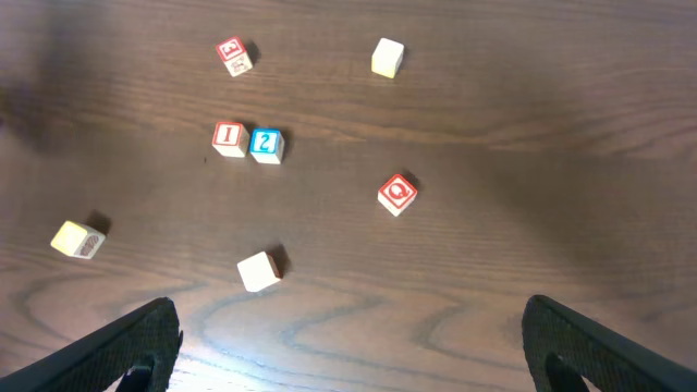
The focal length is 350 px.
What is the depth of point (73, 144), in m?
0.45
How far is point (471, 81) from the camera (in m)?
0.44
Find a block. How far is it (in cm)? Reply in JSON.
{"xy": [257, 268], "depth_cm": 35.9}
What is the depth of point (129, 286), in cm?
39.0
